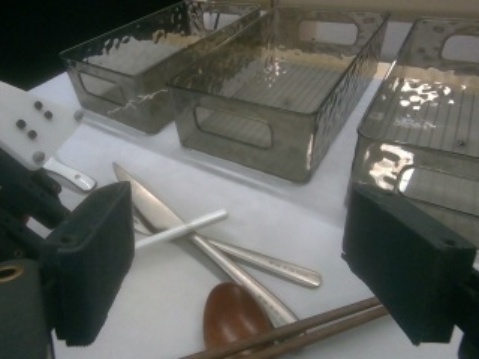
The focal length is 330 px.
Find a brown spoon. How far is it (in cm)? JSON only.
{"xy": [234, 316], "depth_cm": 20.1}
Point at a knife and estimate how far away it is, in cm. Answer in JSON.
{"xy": [162, 219], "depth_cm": 27.5}
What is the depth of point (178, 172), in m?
0.338
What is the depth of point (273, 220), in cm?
27.7
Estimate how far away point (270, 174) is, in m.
0.317
